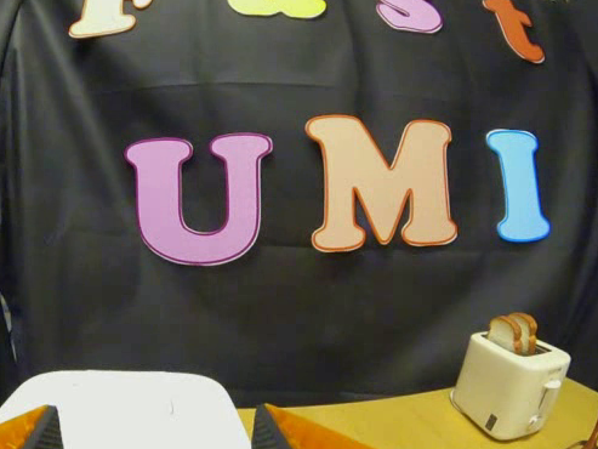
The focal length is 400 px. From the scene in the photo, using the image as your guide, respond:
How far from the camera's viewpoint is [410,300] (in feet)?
2.79

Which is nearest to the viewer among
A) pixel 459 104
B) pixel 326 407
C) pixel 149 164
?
pixel 326 407

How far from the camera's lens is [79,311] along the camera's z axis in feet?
2.32

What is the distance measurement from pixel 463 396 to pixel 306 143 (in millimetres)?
640

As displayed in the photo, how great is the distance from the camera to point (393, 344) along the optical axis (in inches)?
33.46

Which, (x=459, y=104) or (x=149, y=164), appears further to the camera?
(x=459, y=104)

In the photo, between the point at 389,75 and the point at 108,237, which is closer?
the point at 108,237

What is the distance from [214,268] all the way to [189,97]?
42.4 cm

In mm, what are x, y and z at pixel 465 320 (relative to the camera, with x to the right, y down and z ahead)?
(426, 246, 867)

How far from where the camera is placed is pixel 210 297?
78.1 centimetres

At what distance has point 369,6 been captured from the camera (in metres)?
0.86

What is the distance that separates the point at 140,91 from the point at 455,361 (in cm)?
103.0

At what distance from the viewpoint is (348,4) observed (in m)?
0.85

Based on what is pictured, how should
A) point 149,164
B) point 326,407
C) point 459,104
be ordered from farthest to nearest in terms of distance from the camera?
point 459,104 > point 149,164 > point 326,407

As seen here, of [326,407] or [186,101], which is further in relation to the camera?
[186,101]

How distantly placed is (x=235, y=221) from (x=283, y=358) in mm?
351

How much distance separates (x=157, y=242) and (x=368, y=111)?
0.57 m

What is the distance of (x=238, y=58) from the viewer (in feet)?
2.62

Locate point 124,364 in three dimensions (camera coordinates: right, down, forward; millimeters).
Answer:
(-366, 356, 738)

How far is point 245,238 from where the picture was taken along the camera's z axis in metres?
0.79

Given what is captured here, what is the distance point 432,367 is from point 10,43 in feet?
4.46

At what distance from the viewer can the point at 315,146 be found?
2.607 ft

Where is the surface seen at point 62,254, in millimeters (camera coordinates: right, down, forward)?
(-481, 69, 687)
